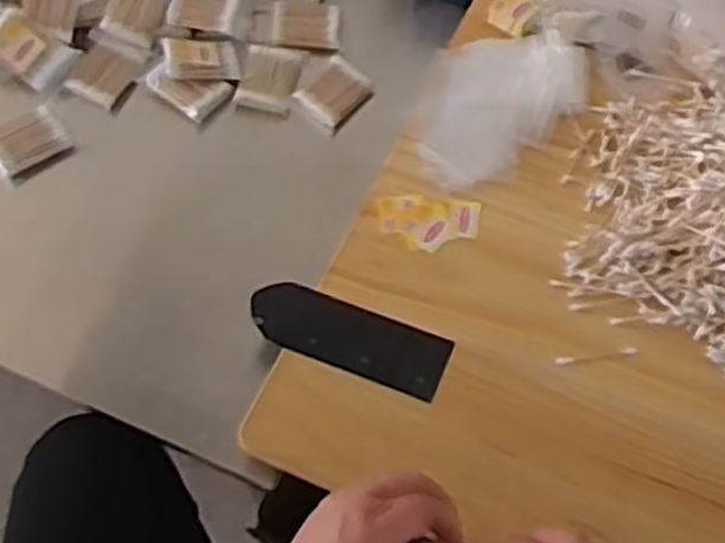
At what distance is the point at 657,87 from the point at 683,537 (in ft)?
1.46

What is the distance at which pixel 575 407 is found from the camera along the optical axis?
70.5cm

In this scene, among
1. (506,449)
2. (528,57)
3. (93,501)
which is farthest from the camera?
(528,57)

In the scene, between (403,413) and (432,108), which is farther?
(432,108)

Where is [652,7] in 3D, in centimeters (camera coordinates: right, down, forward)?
(30.9, -28.1, 88.6)

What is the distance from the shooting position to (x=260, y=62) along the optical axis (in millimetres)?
896

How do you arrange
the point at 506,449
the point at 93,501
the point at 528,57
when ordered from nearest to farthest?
the point at 506,449, the point at 93,501, the point at 528,57

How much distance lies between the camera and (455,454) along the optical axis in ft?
2.25

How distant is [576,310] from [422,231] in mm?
157

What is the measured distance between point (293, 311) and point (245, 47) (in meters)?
0.34

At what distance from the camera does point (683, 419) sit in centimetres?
70.2

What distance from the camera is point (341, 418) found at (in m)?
0.70

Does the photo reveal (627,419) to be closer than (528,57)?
Yes

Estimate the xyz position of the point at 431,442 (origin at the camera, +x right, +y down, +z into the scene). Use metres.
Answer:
(0.057, 0.142, 0.693)

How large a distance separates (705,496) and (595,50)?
453mm

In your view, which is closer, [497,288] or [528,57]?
[497,288]

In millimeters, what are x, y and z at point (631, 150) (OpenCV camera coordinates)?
(260, -117, 803)

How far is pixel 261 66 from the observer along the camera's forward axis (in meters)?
0.89

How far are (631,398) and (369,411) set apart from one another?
0.22 m

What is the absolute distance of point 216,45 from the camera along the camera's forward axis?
0.90 metres

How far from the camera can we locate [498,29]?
2.867ft

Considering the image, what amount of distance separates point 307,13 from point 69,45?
0.816ft

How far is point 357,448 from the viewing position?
0.69 meters
